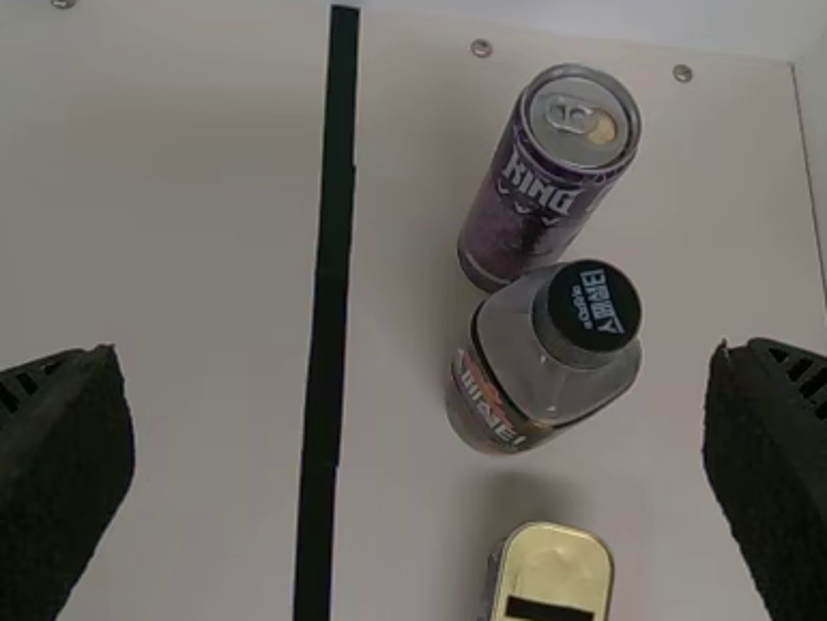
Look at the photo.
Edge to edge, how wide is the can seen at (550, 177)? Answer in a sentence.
My estimate is 0.05 metres.
